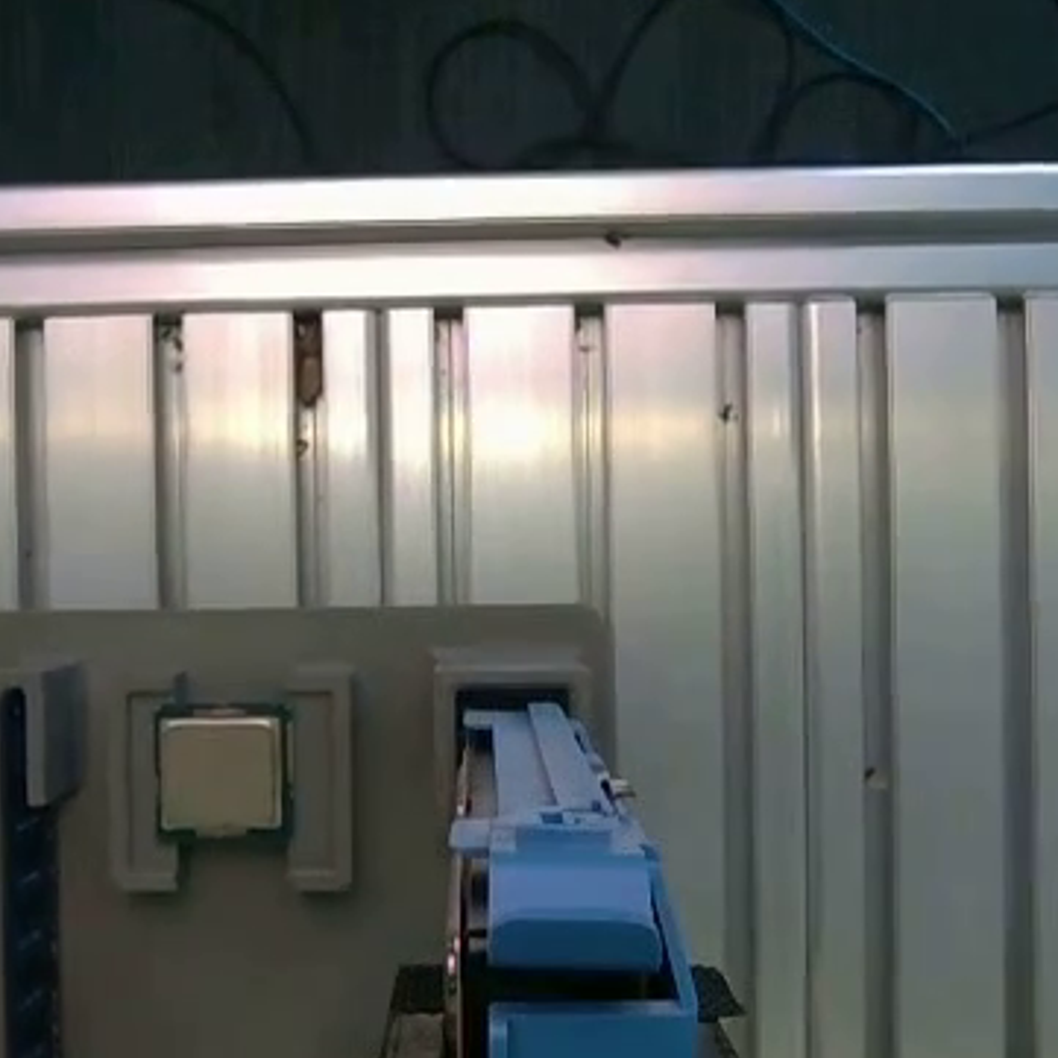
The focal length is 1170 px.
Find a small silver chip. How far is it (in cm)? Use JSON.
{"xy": [218, 760], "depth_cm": 30.9}
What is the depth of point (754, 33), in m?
1.162
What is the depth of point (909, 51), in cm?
116.2
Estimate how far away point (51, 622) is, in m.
0.322
